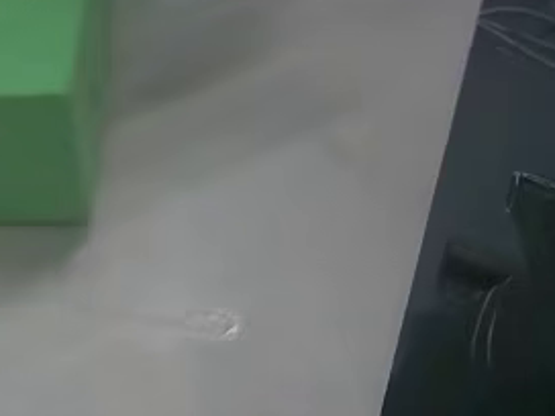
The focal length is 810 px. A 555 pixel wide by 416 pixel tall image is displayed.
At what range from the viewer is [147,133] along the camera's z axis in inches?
10.44

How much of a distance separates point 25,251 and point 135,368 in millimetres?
47

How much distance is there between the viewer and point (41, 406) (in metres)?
0.197

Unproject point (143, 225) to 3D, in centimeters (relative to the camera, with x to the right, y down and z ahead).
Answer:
(-4.0, 0.5, 24.0)

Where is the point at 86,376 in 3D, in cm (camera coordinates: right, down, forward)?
(-4.9, 4.3, 20.5)

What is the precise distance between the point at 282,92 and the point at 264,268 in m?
0.081

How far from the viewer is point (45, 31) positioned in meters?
0.207

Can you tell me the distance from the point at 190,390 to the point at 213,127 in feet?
0.323

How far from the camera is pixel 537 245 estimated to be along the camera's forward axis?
10.1cm

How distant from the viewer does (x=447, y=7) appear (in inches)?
13.68

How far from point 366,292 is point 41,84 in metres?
0.110

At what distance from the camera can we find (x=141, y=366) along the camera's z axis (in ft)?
0.690

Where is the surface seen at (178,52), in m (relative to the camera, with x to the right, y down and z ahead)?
(-0.037, -0.059, 0.297)

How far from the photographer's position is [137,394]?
20.5 cm

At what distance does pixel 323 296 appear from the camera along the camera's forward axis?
23.5 cm

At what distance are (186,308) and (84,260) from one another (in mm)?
33

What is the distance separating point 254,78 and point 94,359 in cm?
12.9

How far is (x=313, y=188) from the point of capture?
263mm
